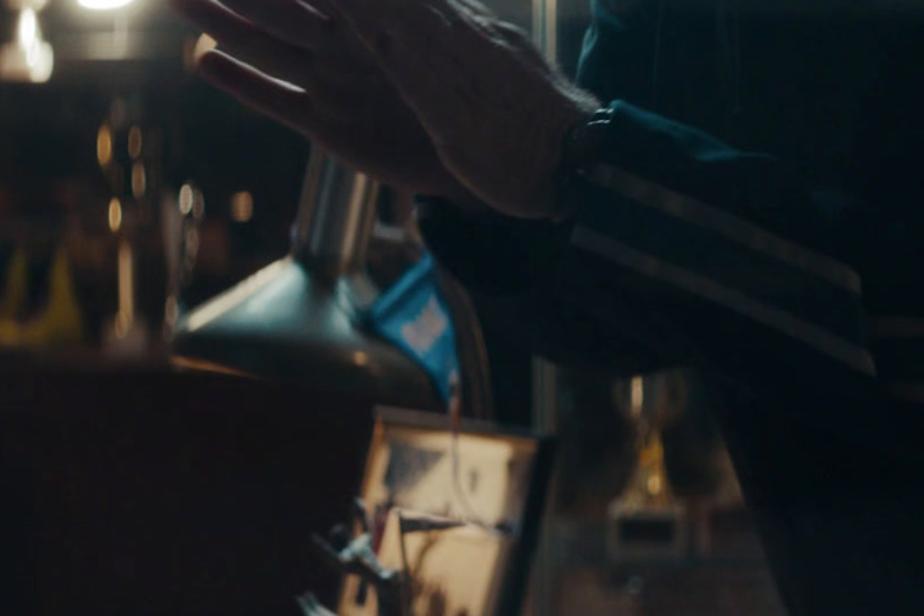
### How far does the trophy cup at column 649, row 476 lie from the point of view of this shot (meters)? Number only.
2.81

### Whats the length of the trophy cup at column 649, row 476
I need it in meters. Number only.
0.27

